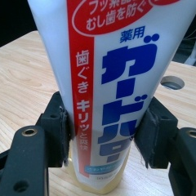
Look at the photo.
Q: How far is the spot at pixel (x=99, y=99) from where the picture was taken?
A: 6.9cm
Q: closer one? the glossy white plastic toothpaste tube at (x=110, y=74) / the spot at pixel (x=185, y=61)
A: The glossy white plastic toothpaste tube at (x=110, y=74)
Q: Report the depth value at the spot at pixel (x=164, y=127).
A: 7.5cm
Q: The spot at pixel (x=109, y=34): less than 2cm from camera?
A: No
Q: How far is the spot at pixel (x=144, y=142) from where the picture was taken?
A: 8.6cm
Q: how far between the glossy white plastic toothpaste tube at (x=110, y=74) and the spot at pixel (x=153, y=158)
A: 4.5cm
Q: Of the spot at pixel (x=13, y=59) and the spot at pixel (x=153, y=158), which lies nearer to the camera?
A: The spot at pixel (x=153, y=158)
